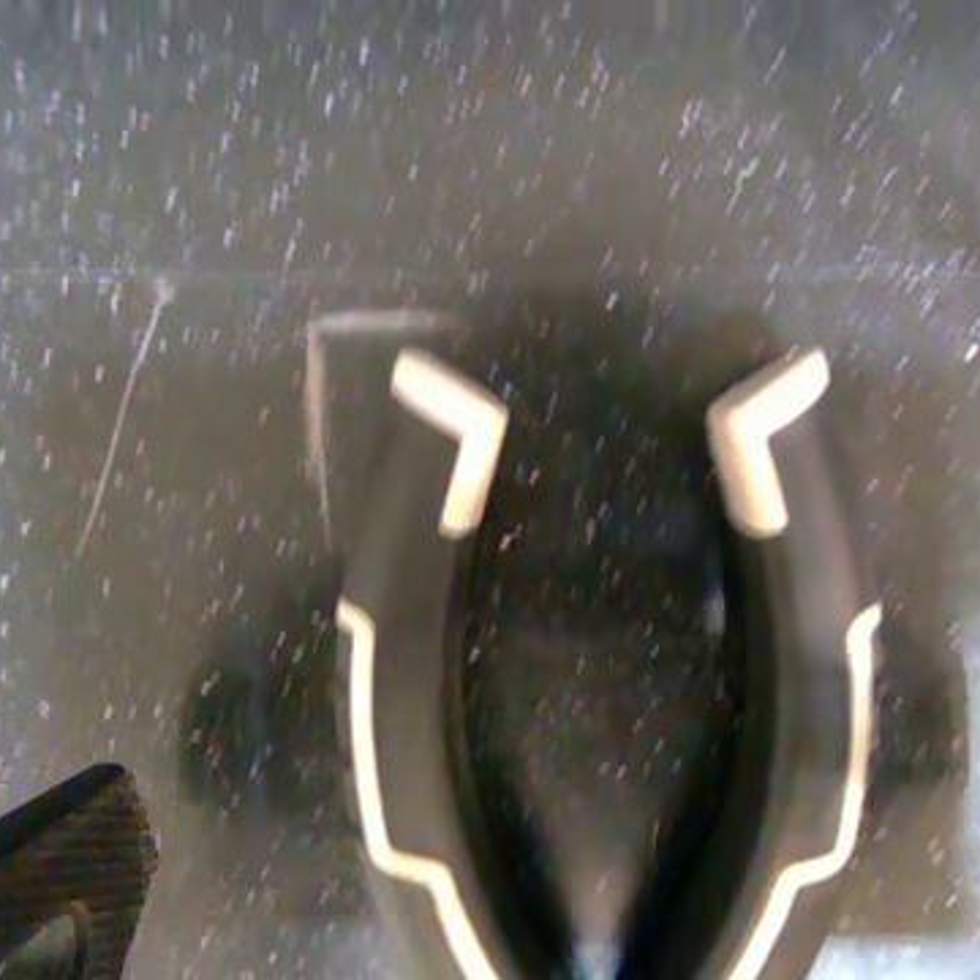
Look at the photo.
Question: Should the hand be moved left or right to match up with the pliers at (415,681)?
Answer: Left

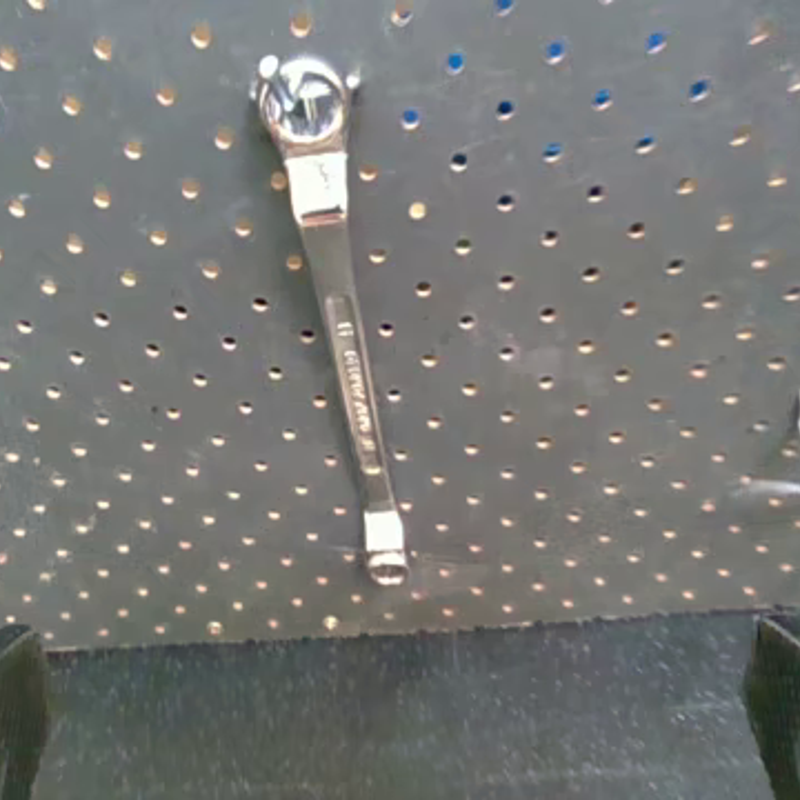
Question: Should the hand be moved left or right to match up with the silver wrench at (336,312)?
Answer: Left

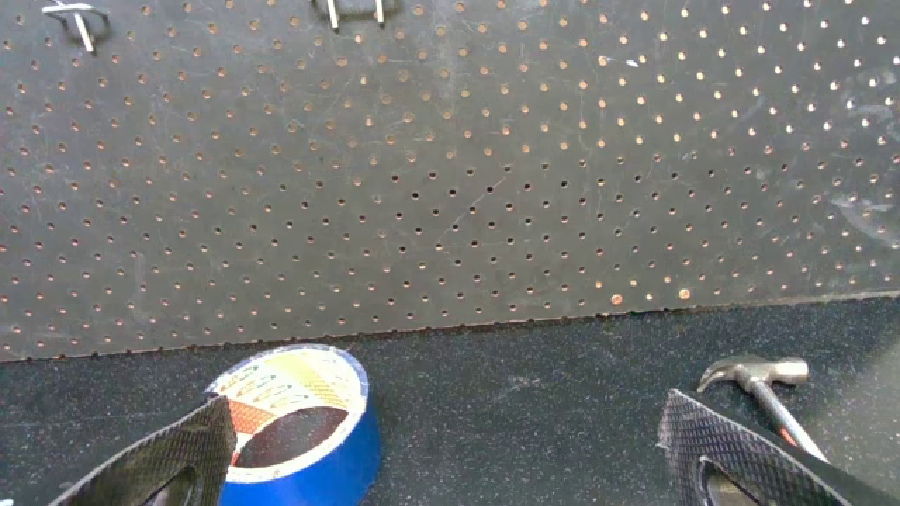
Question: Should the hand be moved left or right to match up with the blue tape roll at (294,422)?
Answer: Left

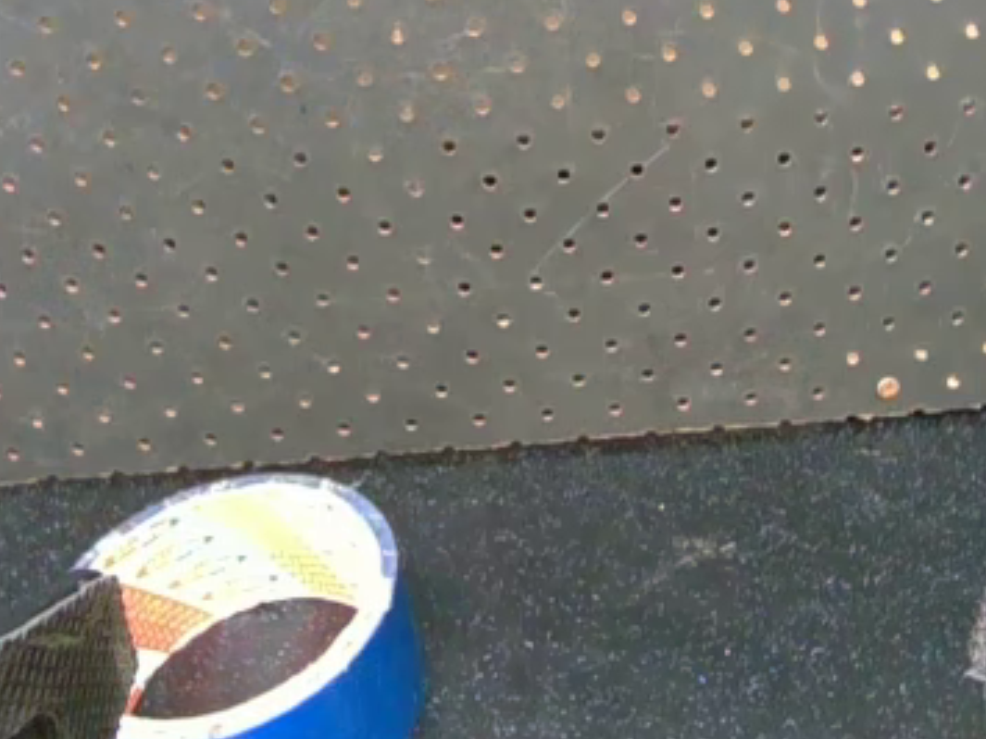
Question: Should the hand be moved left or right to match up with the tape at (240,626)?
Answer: Left

